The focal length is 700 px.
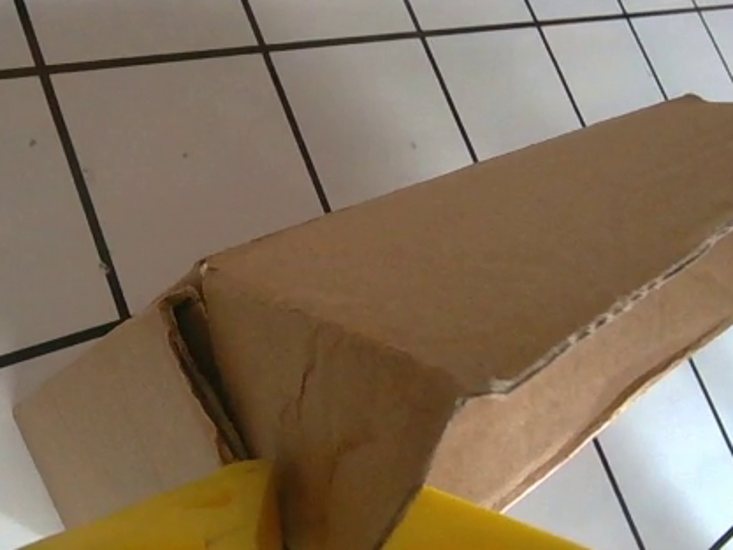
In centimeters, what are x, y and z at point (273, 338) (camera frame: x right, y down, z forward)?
(-1.1, 0.7, 7.8)

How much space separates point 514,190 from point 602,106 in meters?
0.363

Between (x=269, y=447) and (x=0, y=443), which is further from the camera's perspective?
(x=0, y=443)

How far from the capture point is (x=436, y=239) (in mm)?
93

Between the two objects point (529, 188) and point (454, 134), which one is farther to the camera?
point (454, 134)

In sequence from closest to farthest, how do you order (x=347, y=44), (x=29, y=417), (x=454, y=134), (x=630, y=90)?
(x=29, y=417) < (x=347, y=44) < (x=454, y=134) < (x=630, y=90)

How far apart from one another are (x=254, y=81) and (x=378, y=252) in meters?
0.229

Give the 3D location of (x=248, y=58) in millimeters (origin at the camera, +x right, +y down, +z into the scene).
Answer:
(-52, -95, 299)

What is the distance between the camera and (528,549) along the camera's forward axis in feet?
0.233

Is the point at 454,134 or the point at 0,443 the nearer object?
the point at 0,443

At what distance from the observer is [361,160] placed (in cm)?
32.0

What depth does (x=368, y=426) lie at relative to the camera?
0.222 feet

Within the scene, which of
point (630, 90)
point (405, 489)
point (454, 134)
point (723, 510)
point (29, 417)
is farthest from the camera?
point (630, 90)

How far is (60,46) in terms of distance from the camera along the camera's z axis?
9.86 inches

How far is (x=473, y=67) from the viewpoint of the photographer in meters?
0.382

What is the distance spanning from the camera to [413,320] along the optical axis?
0.229 ft

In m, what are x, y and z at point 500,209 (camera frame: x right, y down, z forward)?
(0.019, -0.010, 0.103)

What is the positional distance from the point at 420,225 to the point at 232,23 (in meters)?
0.236

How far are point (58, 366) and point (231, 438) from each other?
0.156 m

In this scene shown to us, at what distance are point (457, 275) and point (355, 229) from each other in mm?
23

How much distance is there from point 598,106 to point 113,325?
0.330 meters

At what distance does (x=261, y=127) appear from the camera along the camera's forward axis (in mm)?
293

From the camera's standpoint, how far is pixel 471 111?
37.2 cm
